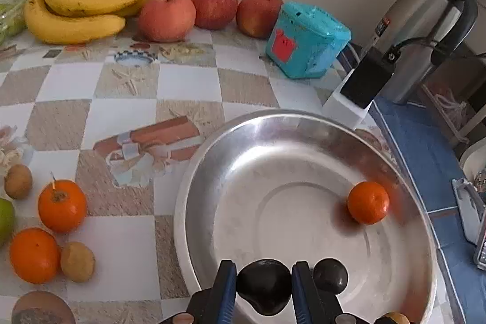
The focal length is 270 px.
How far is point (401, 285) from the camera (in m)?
0.224
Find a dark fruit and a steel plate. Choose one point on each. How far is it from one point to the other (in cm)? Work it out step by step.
Dark fruit: at (261, 281), depth ≈ 11.3 cm
Steel plate: at (264, 189), depth ≈ 23.2 cm
Difference in the image plane ≈ 4.3 cm
Depth difference = 23.2 - 11.3 = 11.9 cm
Distance = √(difference in the image plane² + depth difference²) = √(4.3² + 11.9²) = 12.7 cm
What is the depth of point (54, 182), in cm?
14.3
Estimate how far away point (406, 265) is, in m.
0.233
